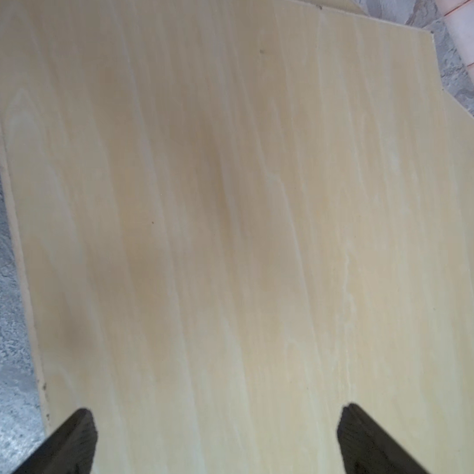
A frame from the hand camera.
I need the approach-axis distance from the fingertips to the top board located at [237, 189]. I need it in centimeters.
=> ~9.2 centimeters
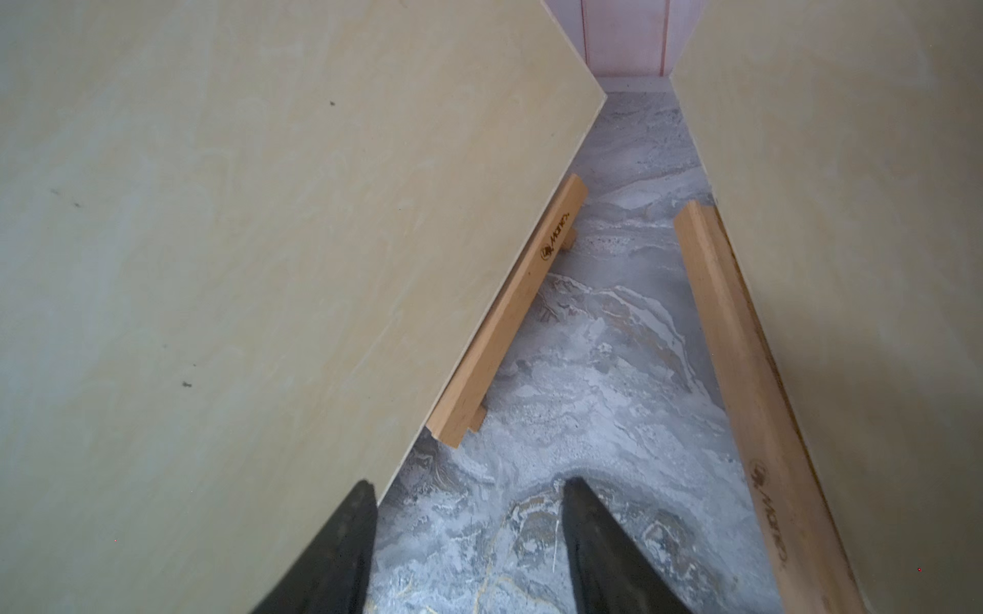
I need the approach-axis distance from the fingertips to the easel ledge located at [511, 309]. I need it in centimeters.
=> ~14.2 centimeters
